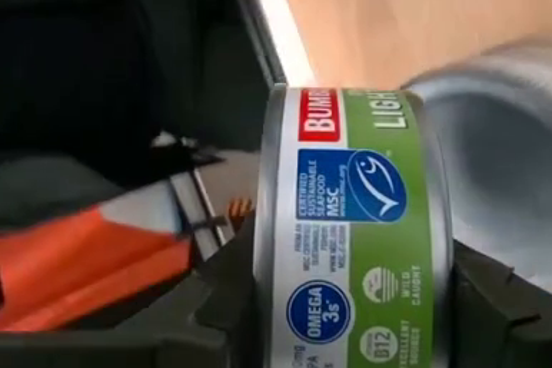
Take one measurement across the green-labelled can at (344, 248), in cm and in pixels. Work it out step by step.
Real size ≈ 3.2 cm
Edges: (255, 248), (451, 248)
Size in pixels = 451 - 255 = 196 px
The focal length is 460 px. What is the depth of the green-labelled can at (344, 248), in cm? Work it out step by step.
Distance = focal length · real size / size in pixels = 460 · 3.2 / 196 = 7.5 cm
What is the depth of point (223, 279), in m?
0.072
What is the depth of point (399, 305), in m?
0.071
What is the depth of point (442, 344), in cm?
7.3
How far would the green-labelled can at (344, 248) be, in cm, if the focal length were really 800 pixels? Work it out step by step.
Distance = focal length · real size / size in pixels = 800 · 3.2 / 196 = 13.1 cm
